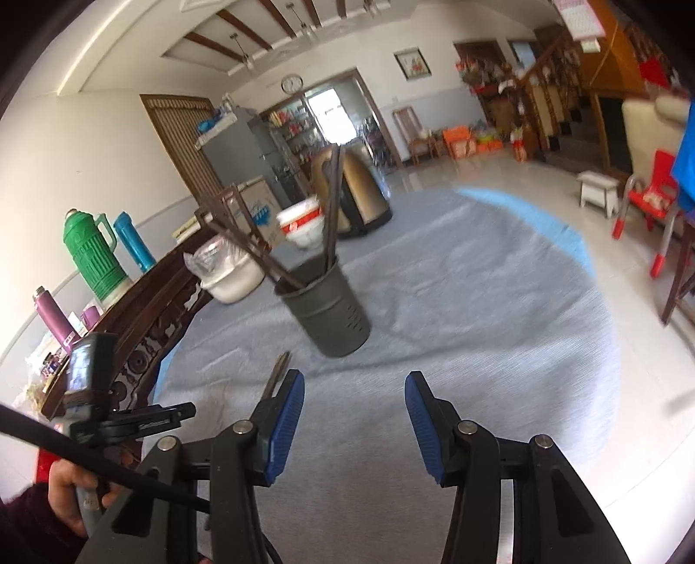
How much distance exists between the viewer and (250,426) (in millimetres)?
75

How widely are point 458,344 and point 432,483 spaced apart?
137 millimetres

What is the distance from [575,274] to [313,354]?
335 millimetres

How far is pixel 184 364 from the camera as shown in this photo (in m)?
0.485

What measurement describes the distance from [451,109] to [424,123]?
597 mm

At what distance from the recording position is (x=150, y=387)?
495mm

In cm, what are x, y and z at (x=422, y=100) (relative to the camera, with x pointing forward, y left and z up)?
(333.5, -117.4, 342.5)

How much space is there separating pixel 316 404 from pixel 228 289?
0.428 metres

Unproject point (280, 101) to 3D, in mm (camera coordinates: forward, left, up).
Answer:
(3375, 1190, 3420)

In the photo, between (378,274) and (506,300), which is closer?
(506,300)

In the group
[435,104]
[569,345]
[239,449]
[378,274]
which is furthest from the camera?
[435,104]

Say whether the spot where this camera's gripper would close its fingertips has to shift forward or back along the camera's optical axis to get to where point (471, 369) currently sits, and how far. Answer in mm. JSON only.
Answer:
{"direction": "forward", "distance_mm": 86}

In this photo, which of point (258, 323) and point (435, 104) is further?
point (435, 104)

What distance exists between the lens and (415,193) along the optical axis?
676 mm

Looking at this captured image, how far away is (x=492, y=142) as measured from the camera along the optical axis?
309.1 cm

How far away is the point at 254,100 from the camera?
3.300 m

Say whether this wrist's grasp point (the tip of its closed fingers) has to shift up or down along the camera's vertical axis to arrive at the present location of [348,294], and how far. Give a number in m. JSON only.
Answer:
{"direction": "up", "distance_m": 0.049}

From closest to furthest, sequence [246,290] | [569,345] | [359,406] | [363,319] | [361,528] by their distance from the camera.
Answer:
[361,528] → [569,345] → [359,406] → [363,319] → [246,290]

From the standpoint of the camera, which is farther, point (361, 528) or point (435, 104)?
point (435, 104)

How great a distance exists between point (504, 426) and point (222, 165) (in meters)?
3.295

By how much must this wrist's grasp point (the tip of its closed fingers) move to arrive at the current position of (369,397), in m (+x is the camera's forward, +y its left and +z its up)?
(0.118, -0.017, -0.052)

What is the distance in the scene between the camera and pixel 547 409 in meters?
0.154

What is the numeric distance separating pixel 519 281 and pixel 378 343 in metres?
0.184

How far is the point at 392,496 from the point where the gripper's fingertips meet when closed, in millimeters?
116

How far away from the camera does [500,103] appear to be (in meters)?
2.902

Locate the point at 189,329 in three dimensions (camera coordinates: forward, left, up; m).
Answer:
(0.626, 0.440, -0.062)

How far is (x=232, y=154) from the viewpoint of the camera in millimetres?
2420
